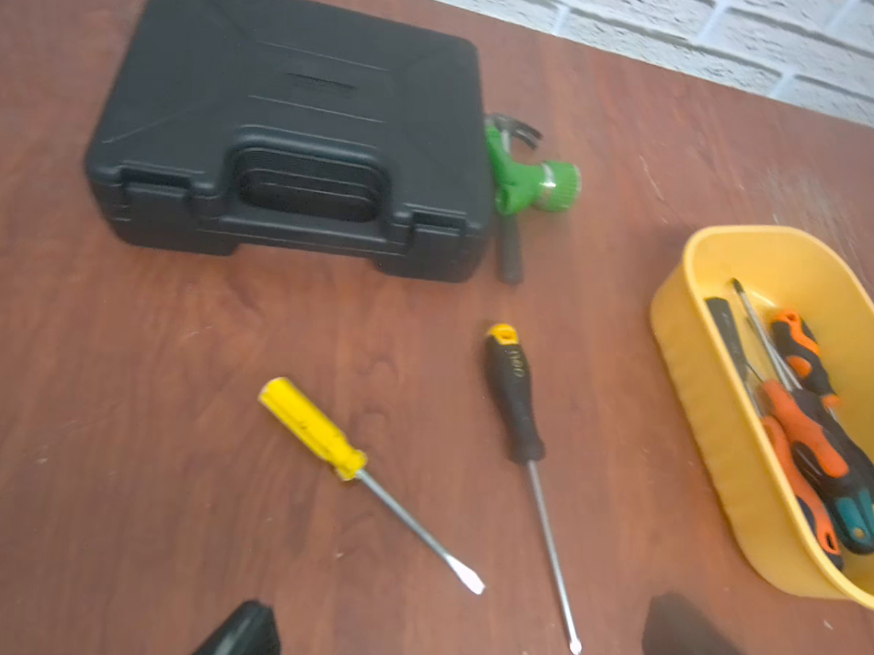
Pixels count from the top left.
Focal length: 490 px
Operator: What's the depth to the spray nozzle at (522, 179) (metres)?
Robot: 0.371 m from the camera.
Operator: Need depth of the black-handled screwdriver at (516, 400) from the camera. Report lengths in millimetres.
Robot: 311 mm.
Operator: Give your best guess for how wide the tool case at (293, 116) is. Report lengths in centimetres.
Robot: About 26.1 cm.
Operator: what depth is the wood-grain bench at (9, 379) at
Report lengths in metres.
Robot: Approximately 0.261 m.
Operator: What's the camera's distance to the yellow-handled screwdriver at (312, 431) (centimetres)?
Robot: 27.5 cm from the camera.
